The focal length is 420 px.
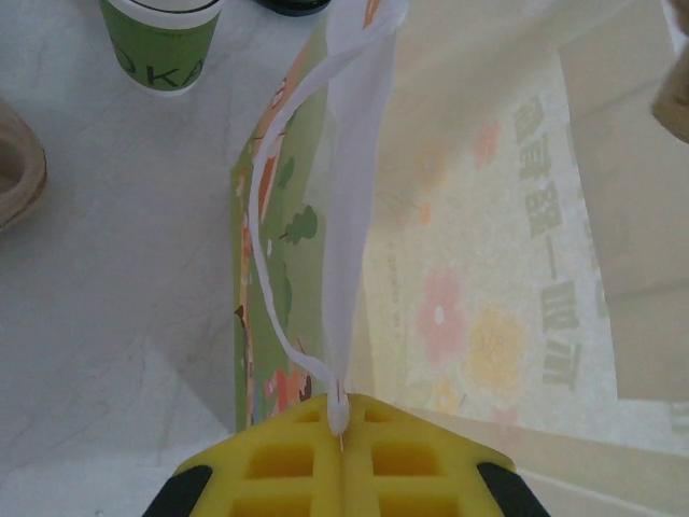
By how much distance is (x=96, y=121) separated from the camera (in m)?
0.324

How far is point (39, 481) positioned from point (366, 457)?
0.300 meters

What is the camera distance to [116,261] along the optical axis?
12.17 inches

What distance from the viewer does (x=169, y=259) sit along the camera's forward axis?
1.062 ft

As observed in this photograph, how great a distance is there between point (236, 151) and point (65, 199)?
13.5 cm

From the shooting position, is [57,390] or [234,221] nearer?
[57,390]

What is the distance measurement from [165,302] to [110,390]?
7.0 centimetres

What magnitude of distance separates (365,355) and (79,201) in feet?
0.806

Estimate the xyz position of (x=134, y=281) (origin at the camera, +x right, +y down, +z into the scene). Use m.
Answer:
(-0.151, 0.016, 0.311)

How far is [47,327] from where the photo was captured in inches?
11.19

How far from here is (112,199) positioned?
0.317 m

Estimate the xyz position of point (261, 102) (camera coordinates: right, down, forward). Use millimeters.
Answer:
(-70, -142, 381)

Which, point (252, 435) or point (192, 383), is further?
point (192, 383)

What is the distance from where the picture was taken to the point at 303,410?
0.266 feet

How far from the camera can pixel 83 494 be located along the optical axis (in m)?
0.273

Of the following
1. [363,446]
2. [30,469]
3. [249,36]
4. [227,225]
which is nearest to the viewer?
[363,446]

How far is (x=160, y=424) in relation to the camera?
0.298m
